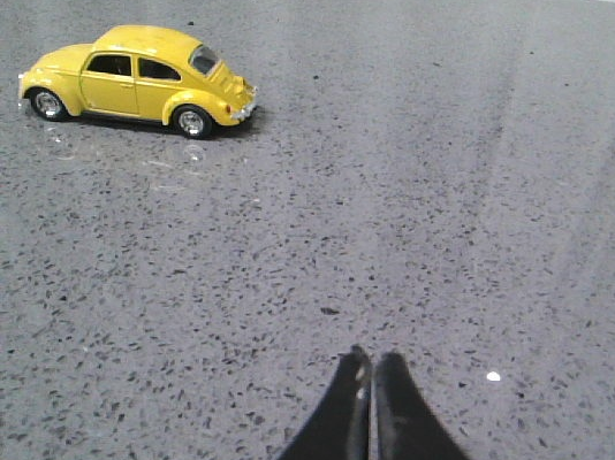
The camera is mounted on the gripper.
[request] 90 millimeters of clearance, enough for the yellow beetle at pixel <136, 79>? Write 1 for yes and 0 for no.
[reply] 1
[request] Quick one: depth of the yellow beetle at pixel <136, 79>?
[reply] 263 millimeters
